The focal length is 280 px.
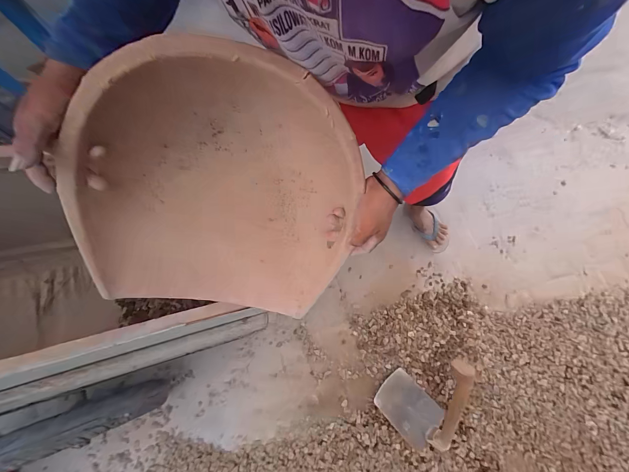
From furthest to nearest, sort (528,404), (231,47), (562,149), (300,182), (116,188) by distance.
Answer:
1. (562,149)
2. (528,404)
3. (300,182)
4. (116,188)
5. (231,47)

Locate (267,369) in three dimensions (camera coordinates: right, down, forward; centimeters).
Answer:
(-20.2, 56.5, 118.7)

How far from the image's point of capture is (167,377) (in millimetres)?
1219

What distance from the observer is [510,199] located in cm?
137.0

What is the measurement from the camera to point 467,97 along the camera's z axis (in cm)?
35.1

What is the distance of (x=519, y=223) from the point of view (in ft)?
4.342

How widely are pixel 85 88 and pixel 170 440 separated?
1360 mm

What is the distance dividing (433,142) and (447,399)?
1076 mm

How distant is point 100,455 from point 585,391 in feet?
6.086

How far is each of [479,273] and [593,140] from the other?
1045 millimetres

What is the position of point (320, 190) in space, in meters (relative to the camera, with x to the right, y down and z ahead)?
(0.011, -0.085, 0.522)

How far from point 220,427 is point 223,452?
0.283 feet

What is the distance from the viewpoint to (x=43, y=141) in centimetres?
32.8

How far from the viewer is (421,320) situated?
1.148 meters

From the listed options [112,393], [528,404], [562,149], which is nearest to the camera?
[528,404]

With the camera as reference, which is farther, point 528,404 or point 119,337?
point 528,404

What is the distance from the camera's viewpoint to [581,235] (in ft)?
4.237

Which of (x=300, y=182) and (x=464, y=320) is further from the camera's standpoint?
(x=464, y=320)

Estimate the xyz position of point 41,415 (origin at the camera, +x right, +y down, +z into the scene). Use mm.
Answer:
(-1263, 830, 1295)

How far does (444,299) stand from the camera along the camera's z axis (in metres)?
1.198

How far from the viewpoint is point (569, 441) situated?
0.857 meters

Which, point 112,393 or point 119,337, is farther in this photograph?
point 112,393

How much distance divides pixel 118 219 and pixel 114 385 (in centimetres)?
119.6
